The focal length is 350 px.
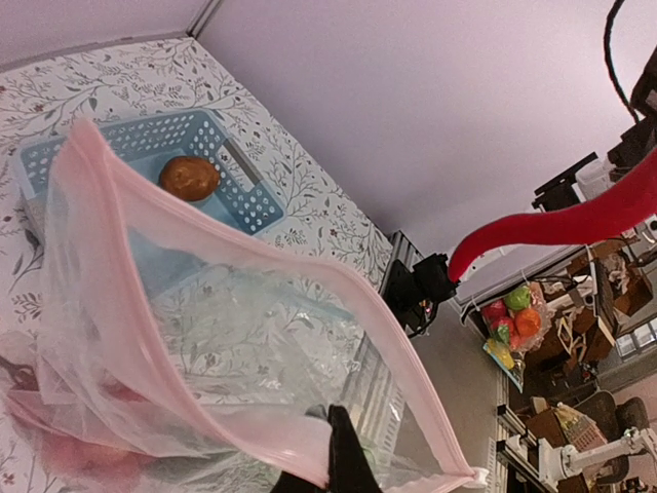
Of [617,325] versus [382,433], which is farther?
[617,325]

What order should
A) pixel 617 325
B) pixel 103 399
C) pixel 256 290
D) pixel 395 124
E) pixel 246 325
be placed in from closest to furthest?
pixel 103 399 < pixel 246 325 < pixel 256 290 < pixel 395 124 < pixel 617 325

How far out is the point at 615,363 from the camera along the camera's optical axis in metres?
3.320

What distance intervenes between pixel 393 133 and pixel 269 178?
1.002ft

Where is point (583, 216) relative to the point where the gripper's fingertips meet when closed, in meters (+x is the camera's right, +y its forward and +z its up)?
(0.109, 0.027, 0.063)

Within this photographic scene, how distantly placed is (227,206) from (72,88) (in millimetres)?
320

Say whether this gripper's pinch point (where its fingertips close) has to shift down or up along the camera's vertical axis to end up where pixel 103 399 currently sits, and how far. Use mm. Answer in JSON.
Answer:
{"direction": "down", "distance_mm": 84}

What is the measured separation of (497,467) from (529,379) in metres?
3.352

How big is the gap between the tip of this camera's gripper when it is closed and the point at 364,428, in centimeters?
43.7

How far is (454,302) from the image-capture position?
0.897 meters

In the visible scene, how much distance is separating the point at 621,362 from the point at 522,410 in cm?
367.5

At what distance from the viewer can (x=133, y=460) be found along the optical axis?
0.817ft

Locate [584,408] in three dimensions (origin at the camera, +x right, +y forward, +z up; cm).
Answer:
(131.7, 130.2, -84.4)

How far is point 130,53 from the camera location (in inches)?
20.86

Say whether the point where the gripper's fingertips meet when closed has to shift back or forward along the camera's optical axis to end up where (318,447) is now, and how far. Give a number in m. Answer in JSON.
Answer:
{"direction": "back", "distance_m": 0.023}

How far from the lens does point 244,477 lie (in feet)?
1.021

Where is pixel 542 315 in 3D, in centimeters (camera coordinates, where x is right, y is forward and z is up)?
(62.7, 86.4, -21.3)

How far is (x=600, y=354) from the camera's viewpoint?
11.250ft

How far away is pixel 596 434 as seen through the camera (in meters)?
0.981

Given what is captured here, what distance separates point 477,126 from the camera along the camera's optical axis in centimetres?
67.3

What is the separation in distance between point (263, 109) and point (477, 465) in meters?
0.921

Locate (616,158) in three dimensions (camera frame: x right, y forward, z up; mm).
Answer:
(300, 268, 86)

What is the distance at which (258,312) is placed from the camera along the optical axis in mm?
449

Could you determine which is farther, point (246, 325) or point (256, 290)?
point (256, 290)

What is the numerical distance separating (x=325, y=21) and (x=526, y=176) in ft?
1.828

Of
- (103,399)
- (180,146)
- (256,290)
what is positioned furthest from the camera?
(180,146)
